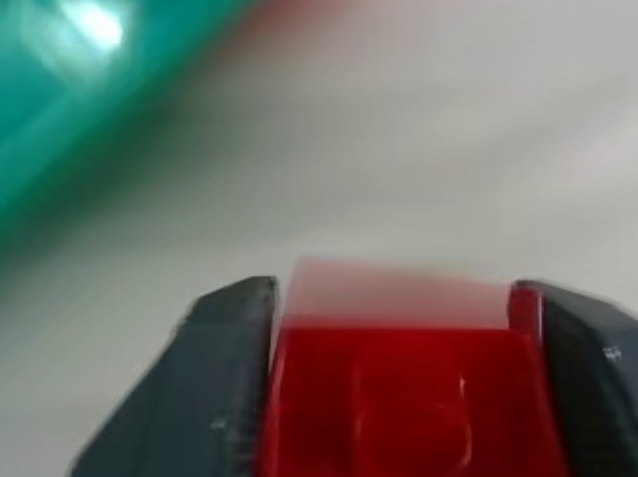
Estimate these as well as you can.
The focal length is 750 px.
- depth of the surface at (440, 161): 168 mm
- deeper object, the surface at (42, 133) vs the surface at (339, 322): the surface at (42, 133)
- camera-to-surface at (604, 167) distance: 165 mm
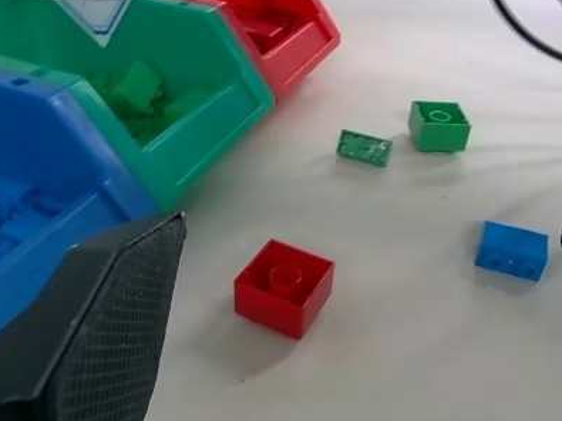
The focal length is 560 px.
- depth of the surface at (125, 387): 76 mm
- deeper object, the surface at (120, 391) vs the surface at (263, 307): the surface at (263, 307)
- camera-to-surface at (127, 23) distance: 329 mm
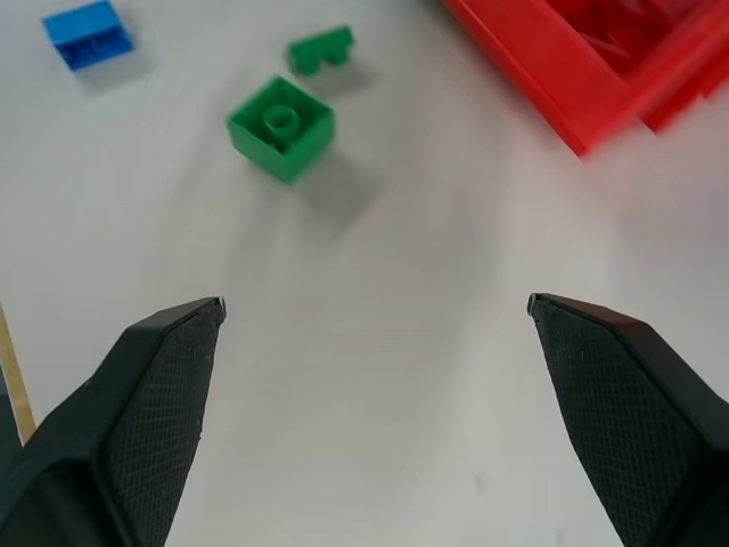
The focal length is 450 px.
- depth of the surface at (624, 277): 183 mm
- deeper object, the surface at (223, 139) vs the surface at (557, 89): the surface at (223, 139)
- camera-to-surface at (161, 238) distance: 190 mm
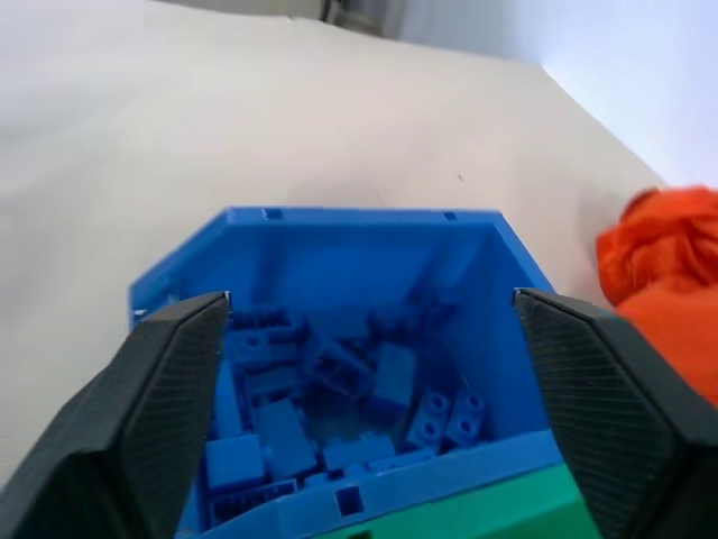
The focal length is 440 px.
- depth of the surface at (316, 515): 117 mm
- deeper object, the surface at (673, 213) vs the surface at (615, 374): the surface at (673, 213)
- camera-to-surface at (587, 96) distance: 640 mm
